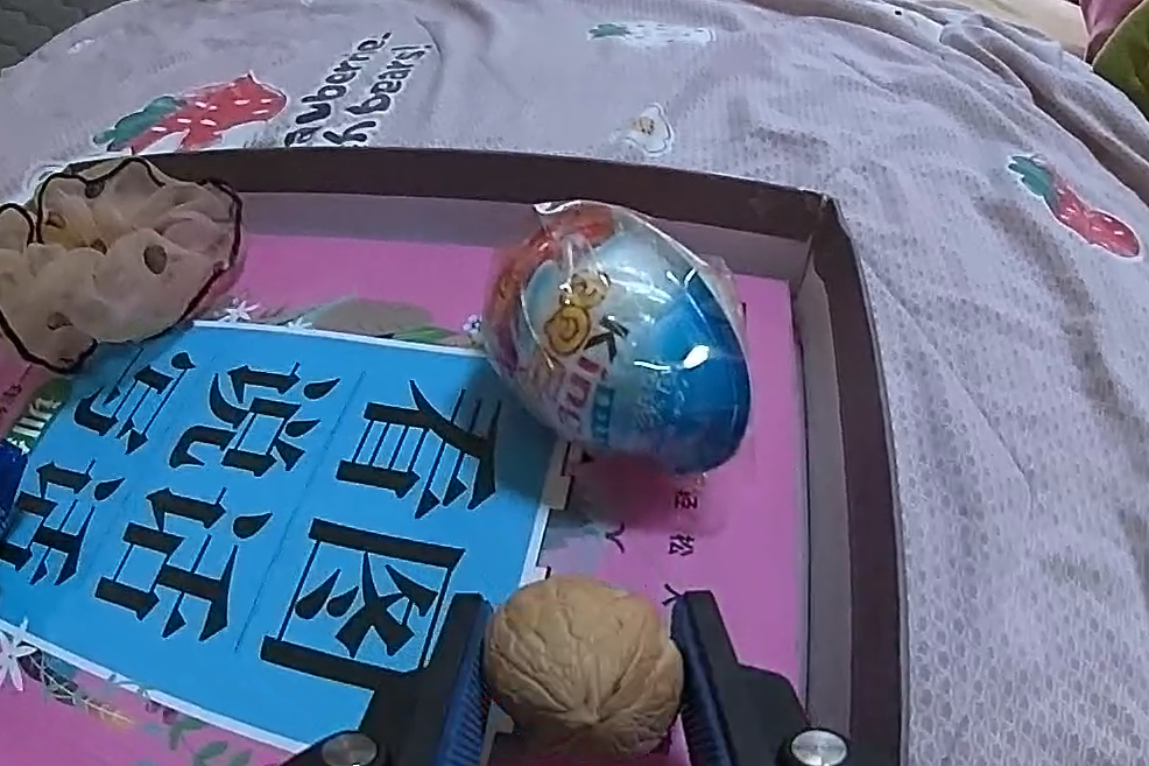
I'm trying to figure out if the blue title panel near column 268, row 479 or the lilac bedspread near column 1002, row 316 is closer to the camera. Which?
The blue title panel is closest.
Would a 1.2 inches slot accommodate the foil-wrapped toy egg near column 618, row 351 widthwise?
no
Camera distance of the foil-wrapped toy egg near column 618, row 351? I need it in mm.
137 millimeters.
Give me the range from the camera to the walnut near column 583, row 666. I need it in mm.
98 millimeters, roughly.
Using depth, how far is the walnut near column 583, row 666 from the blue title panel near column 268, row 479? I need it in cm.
It comes to 11 centimeters.
